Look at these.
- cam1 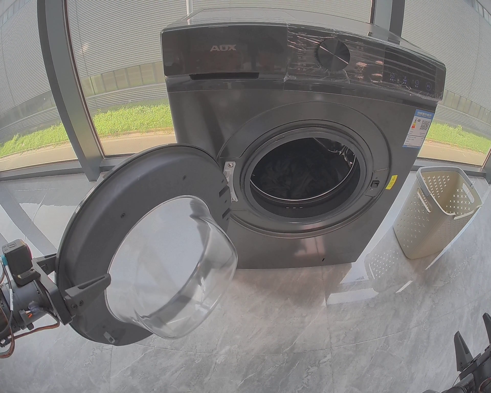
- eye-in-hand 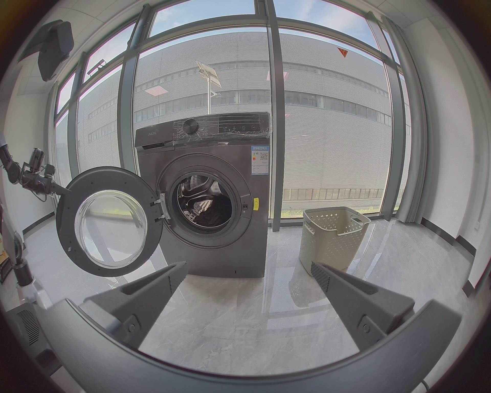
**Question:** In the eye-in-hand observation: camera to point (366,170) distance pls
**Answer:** roughly 106.3 cm

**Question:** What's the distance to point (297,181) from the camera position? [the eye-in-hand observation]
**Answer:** roughly 111.2 cm

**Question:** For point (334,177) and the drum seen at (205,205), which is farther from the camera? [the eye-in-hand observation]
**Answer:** point (334,177)

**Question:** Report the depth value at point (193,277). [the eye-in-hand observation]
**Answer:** roughly 69.5 cm

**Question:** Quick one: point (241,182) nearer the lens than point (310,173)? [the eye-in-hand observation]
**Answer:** yep

